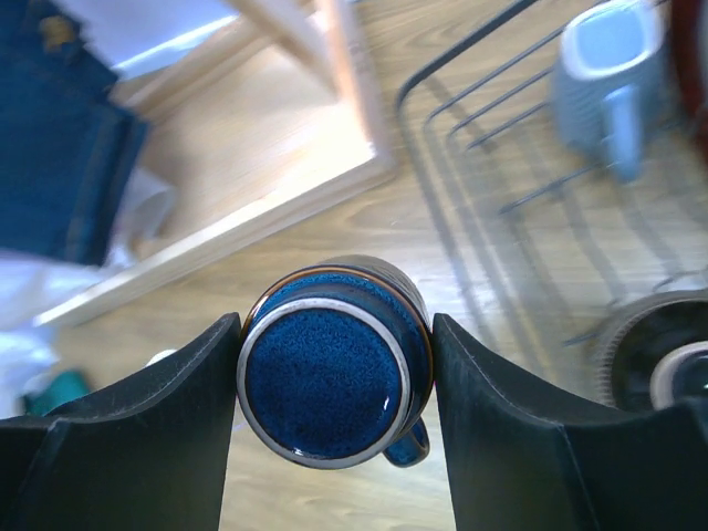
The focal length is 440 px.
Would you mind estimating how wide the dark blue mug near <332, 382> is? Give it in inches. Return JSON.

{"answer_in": 2.2}

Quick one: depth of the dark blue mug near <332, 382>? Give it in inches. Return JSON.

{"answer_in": 4.7}

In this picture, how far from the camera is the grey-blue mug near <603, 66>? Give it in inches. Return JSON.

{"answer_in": 9.1}

